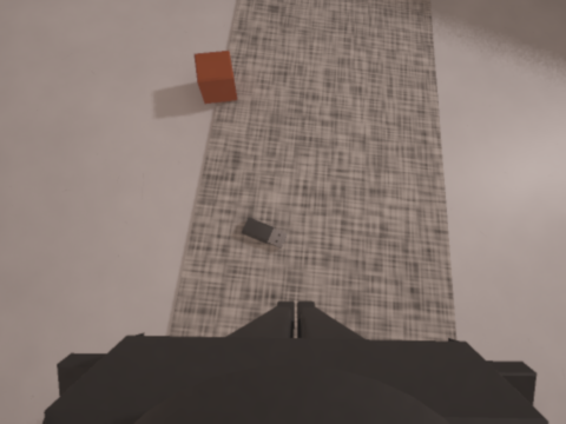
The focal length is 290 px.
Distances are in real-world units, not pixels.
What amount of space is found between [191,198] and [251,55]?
15.7cm

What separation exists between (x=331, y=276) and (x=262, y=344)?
165 mm

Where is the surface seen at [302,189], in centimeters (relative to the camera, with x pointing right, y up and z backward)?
(1.7, 2.0, -25.0)

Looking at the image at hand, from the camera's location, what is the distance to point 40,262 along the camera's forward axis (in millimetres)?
229

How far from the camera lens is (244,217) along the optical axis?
241 mm

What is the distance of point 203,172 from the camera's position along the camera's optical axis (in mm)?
252

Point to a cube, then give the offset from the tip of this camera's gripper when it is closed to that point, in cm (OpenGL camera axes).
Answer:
(215, 77), offset (-6.2, 15.7, -11.2)

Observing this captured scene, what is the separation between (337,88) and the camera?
283 millimetres

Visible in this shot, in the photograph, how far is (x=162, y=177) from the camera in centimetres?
25.3

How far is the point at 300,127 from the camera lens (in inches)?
10.58

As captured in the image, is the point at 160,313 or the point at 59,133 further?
the point at 59,133

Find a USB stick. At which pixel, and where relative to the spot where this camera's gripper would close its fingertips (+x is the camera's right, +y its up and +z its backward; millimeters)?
(263, 232), offset (-21, 29, -95)

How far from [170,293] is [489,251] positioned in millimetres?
261

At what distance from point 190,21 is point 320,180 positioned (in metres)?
0.219

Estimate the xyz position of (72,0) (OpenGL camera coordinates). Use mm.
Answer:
(-215, 217, -310)

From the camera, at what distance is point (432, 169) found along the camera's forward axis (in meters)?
0.260

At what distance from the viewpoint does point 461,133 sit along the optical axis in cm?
27.5
